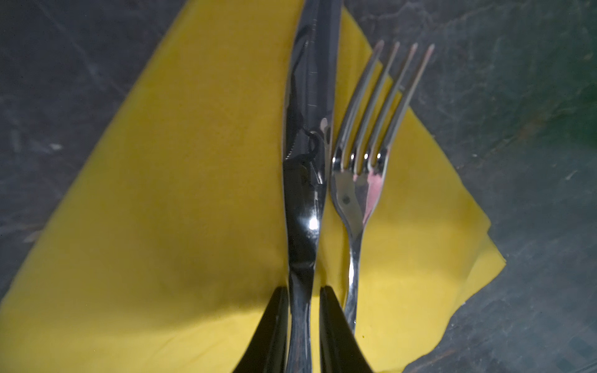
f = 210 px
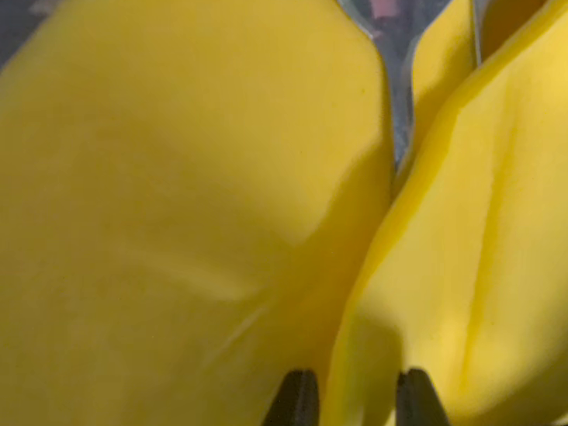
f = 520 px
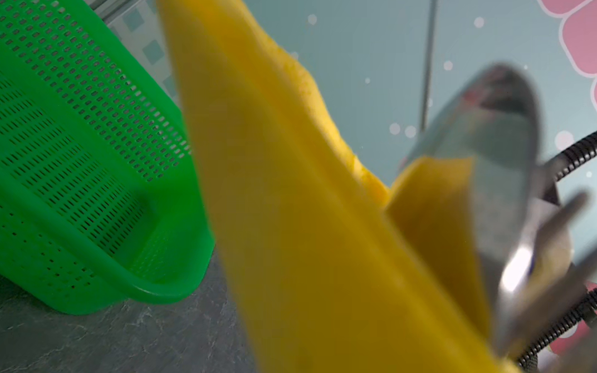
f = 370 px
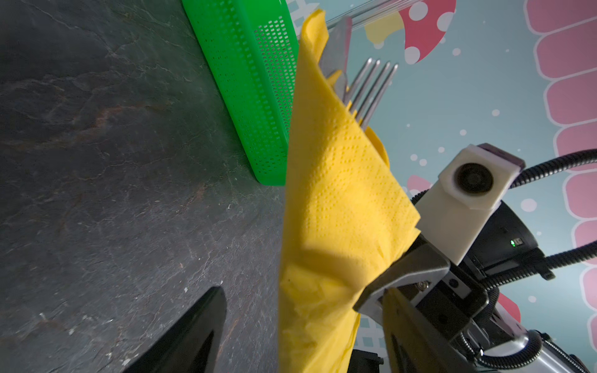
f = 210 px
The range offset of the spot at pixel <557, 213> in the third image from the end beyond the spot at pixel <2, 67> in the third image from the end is 0.02 metres.
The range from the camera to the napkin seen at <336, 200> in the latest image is 0.08 metres.
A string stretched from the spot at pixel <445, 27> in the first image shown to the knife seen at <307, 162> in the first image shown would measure 0.06 metres.
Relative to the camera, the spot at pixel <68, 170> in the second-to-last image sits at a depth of 0.48 metres.
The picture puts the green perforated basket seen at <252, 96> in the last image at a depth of 0.30 metres.
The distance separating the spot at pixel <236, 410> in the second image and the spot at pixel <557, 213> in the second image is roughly 0.07 metres.
